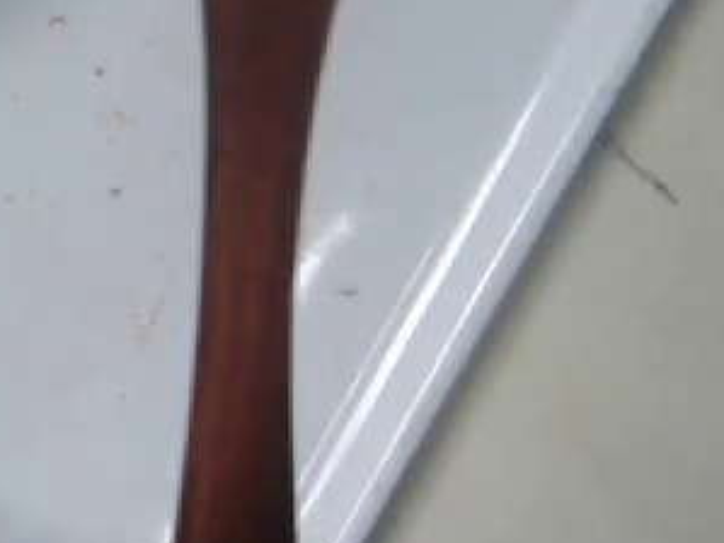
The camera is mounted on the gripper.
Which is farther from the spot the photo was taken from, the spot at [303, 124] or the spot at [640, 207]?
the spot at [640, 207]

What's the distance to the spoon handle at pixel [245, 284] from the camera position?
9.5 cm

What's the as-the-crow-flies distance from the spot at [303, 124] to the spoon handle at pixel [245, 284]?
1.3 cm

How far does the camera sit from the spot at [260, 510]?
10.0 cm

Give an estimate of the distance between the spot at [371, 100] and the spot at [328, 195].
2.6 cm

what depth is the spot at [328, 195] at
30.6 cm

